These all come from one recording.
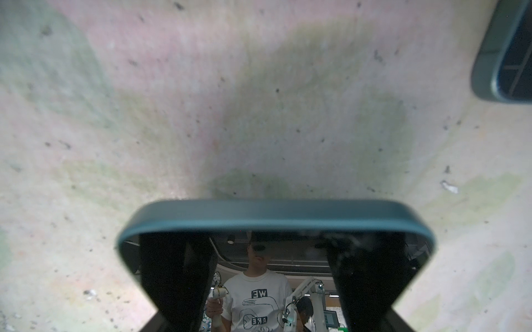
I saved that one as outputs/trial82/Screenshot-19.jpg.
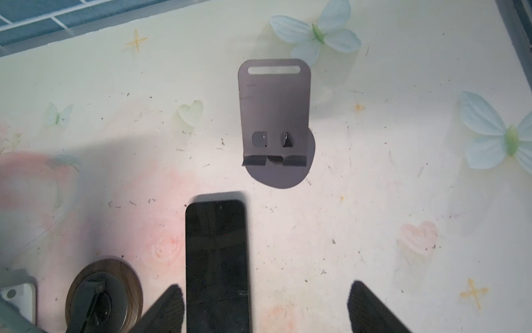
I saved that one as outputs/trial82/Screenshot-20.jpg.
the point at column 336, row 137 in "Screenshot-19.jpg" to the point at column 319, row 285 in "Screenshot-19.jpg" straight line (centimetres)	6.7
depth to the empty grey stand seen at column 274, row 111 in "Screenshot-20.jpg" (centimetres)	19.7
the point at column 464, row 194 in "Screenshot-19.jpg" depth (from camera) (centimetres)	9.1
